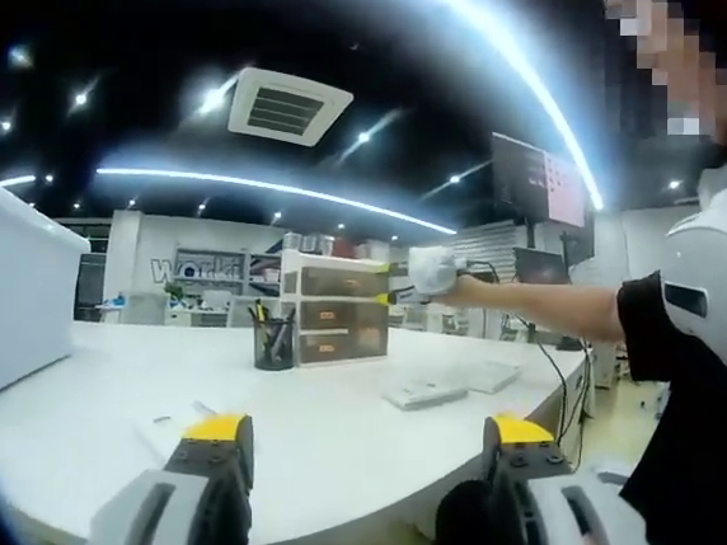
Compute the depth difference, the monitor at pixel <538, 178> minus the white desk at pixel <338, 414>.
The gap is 645 mm.
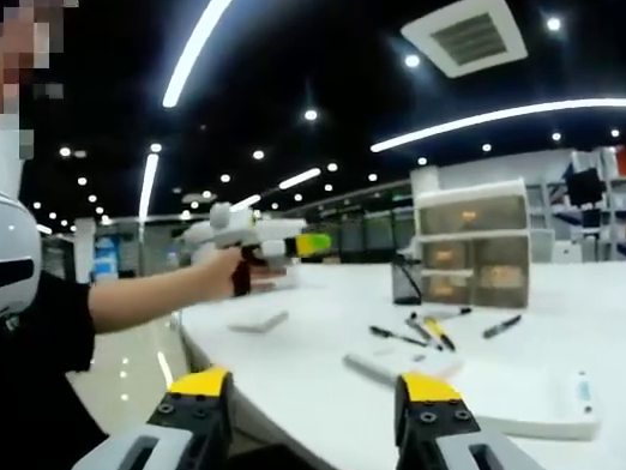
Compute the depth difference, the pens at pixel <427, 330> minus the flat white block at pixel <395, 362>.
The gap is 107 mm.
